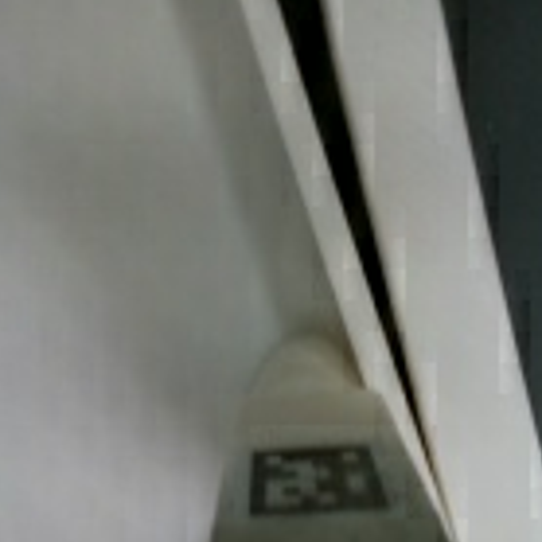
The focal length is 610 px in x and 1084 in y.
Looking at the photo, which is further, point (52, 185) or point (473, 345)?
point (52, 185)

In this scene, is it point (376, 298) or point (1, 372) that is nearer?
point (376, 298)

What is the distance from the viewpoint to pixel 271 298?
0.156 metres

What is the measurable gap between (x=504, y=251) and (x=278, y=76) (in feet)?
0.202

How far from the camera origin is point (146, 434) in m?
0.161

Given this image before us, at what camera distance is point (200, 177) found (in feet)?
0.508

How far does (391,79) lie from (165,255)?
0.210ft

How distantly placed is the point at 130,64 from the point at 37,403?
2.19 inches

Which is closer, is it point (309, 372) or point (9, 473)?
point (309, 372)

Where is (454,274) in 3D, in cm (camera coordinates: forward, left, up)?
(12.4, -3.7, 0.0)

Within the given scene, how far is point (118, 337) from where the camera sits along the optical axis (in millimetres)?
159

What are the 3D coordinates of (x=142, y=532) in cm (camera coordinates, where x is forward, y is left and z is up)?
(16.2, 3.4, -3.9)

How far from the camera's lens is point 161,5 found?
153 mm

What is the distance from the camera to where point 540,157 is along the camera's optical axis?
0.151 m

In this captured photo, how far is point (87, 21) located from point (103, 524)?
0.073 m

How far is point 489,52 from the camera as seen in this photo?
15.0 centimetres

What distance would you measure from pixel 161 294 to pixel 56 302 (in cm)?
2.7

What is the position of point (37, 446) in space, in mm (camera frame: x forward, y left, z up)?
(163, 61, -26)

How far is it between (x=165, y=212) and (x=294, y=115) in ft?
0.116

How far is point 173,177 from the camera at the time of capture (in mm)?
156

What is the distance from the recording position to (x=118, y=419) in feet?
0.528
